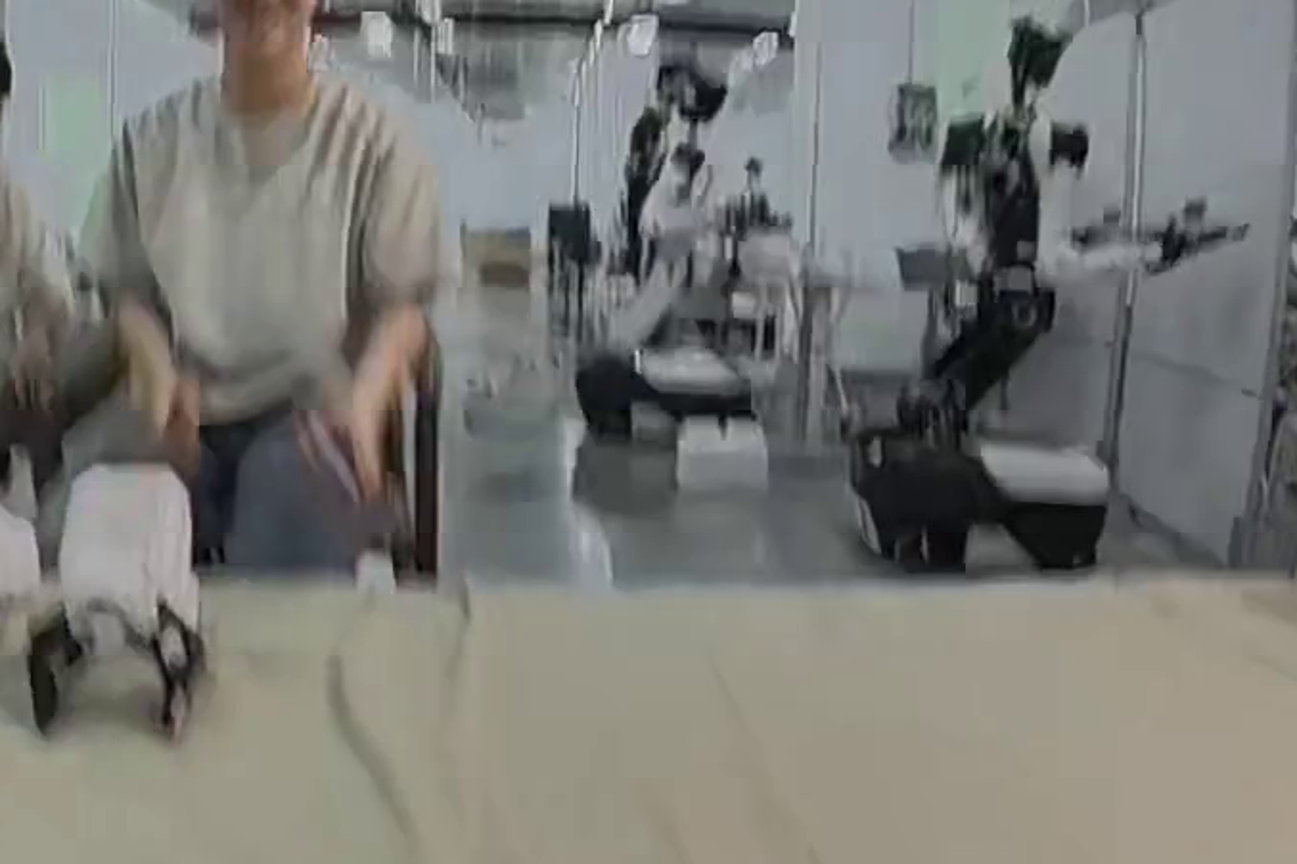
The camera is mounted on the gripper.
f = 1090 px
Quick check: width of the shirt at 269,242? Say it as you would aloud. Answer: forty-five centimetres
